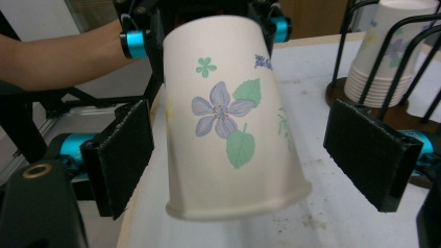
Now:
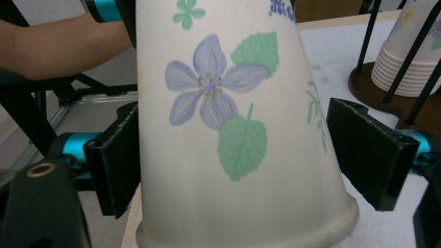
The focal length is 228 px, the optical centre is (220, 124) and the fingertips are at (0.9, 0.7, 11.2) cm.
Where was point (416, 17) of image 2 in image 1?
[376, 40]
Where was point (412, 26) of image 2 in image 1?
[373, 48]
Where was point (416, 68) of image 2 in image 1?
[378, 82]
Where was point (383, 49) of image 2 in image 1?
[352, 66]
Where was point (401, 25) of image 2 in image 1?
[365, 46]
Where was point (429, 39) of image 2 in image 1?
[387, 58]
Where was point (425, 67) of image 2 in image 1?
[385, 82]
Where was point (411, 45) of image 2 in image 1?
[373, 63]
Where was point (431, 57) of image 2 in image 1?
[389, 74]
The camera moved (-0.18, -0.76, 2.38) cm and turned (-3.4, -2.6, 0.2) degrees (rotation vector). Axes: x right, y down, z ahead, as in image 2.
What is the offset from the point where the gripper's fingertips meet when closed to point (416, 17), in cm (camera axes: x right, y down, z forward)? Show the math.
In image 1: (376, 40)
Lens distortion: small
Without the rotation = (376, 40) rotated by (3.4, 2.6, -0.2) degrees = (396, 21)
Shift in x = 396 - 416 = -20 px
Pixels from centre = 396 - 220 = 176 px
Depth = (focal length * move right - pixels from centre * move ahead) / shift = (228 * (-0.18) - 176 * 2.38) / (-20) = (-41.04 - 418.88) / (-20) = -459.92 / (-20) = 23.0 cm
Right of the camera: about 20.0 cm
Down from the camera: about -11.0 cm
From the fingertips = (right, down, depth) - fingertips = (20.0, -11.0, 23.0) - (0.9, 0.7, 11.2) = (19.1, -11.7, 11.8) cm
Between the fingers? no
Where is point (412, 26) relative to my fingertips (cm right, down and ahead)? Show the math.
In image 1: (373, 48)
Lens distortion: small
Without the rotation = (373, 48) rotated by (3.4, 2.6, -0.2) degrees = (392, 29)
Shift in x = 392 - 412 = -20 px
Pixels from centre = 392 - 220 = 172 px
Depth = (focal length * move right - pixels from centre * move ahead) / shift = (228 * (-0.18) - 172 * 2.38) / (-20) = (-41.04 - 409.36) / (-20) = -450.4 / (-20) = 22.5 cm
Right of the camera: about 19.1 cm
Down from the camera: about -9.8 cm
From the fingertips = (right, down, depth) - fingertips = (19.1, -9.8, 22.5) - (0.9, 0.7, 11.2) = (18.2, -10.5, 11.3) cm
Between the fingers? no
